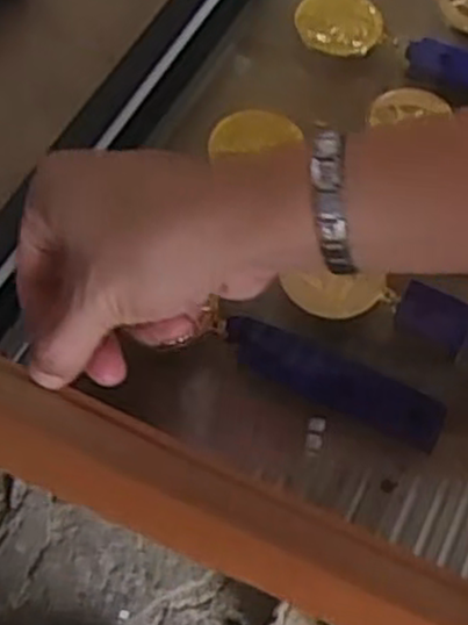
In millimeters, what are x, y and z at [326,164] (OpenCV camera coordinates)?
(30, -48, 286)

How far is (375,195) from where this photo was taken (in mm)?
285

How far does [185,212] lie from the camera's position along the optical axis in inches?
11.88

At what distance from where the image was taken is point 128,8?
52.4cm

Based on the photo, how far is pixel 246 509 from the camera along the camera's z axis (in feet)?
1.132

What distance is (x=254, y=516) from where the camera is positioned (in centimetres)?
34.4

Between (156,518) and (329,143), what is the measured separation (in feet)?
0.507

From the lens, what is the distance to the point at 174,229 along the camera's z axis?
0.302 m

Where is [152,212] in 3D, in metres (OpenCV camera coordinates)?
(-0.027, -0.034, 0.305)

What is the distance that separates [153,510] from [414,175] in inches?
6.29

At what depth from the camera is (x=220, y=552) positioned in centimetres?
32.9

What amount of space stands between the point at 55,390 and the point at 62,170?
92mm

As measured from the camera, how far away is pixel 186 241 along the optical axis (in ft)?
0.992

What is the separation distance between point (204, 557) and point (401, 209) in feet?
0.476

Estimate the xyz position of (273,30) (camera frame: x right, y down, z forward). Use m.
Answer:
(0.024, -0.168, 0.528)

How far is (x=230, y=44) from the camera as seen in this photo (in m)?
0.511

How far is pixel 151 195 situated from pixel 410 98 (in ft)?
0.684

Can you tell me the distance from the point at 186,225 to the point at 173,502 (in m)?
0.112
